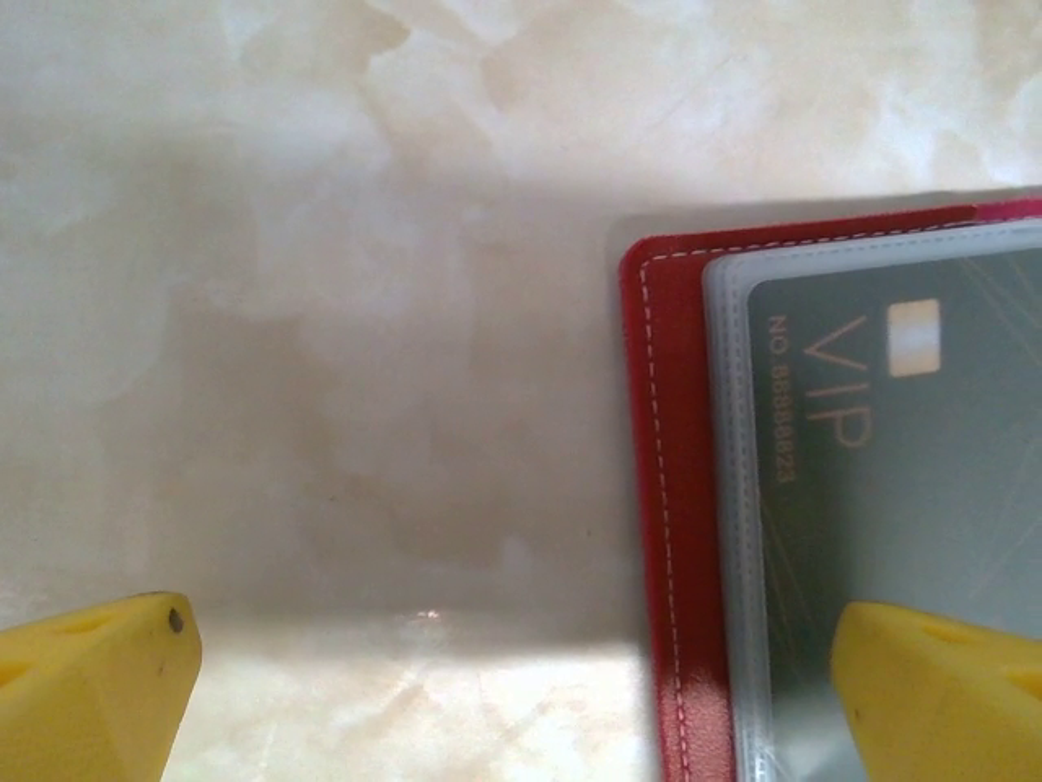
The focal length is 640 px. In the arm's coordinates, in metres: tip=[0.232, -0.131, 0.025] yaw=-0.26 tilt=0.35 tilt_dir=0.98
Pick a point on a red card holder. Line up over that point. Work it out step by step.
Red card holder: pixel (660, 272)
Spot straight below the gripper: (504, 586)
Gap right in the picture ≈ 0.023 m
Gap up in the picture ≈ 0.053 m
Picture right, in the arm's axes = (cos(yaw), sin(yaw)) = (cos(-0.26), sin(-0.26)) = (0.966, -0.257)
Picture up, in the arm's axes = (-sin(yaw), cos(yaw)) = (0.257, 0.966)
Move = gap right × picture right + gap up × picture up = 0.023 × (0.966, -0.257) + 0.053 × (0.257, 0.966) = (0.036, 0.045) m
Target = tip + move = (0.232, -0.131) + (0.036, 0.045) = (0.268, -0.086) m
Length of the move = √(0.036² + 0.045²) = 0.058 m
Lined up to begin with (within 0.02 m)? 0.058 ≥ 0.02, so no
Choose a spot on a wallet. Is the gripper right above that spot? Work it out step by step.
Wallet: pixel (863, 302)
Spot straight below the gripper: (504, 586)
Gap right in the picture ≈ 0.051 m
Gap up in the picture ≈ 0.049 m
Picture right, in the arm's axes = (cos(yaw), sin(yaw)) = (cos(-0.26), sin(-0.26)) = (0.966, -0.257)
Picture up, in the arm's axes = (-sin(yaw), cos(yaw)) = (0.257, 0.966)
Move = gap right × picture right + gap up × picture up = 0.051 × (0.966, -0.257) + 0.049 × (0.257, 0.966) = (0.062, 0.034) m
Target = tip + move = (0.232, -0.131) + (0.062, 0.034) = (0.294, -0.097) m
Length of the move = √(0.062² + 0.034²) = 0.071 m
Lined up (within 0.02 m)? 0.071 ≥ 0.02, so no
